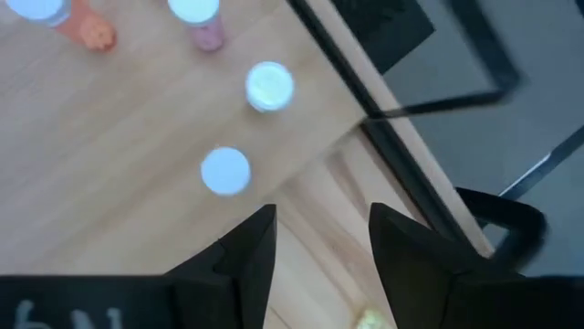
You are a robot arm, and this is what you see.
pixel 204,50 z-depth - 0.2 m
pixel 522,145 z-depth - 1.3 m
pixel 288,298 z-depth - 0.3 m
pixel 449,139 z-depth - 1.3 m
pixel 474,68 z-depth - 1.2 m
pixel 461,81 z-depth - 1.2 m
